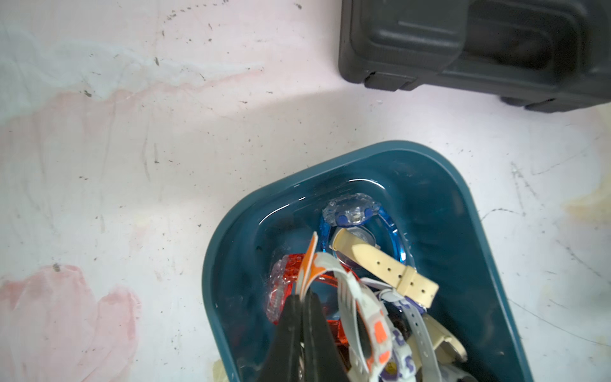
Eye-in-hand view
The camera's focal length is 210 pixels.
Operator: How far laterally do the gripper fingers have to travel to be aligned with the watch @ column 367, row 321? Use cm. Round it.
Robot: 3 cm right.
